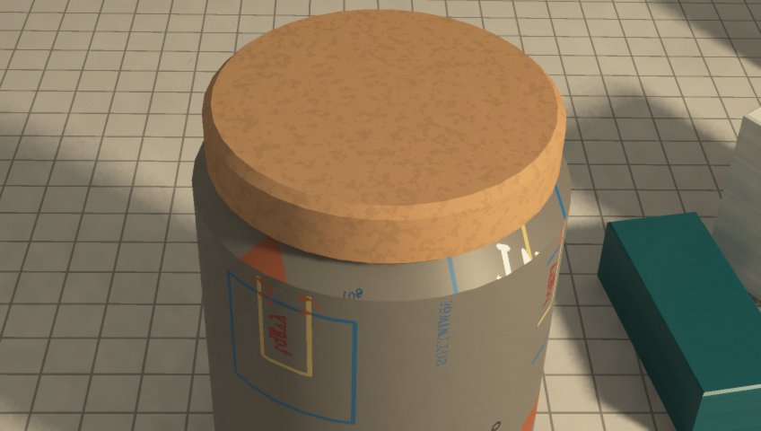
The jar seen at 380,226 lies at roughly 23.1 centimetres from the camera.
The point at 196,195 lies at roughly 26.2 centimetres from the camera.
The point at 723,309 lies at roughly 34.9 centimetres from the camera.
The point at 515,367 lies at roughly 27.0 centimetres from the camera.
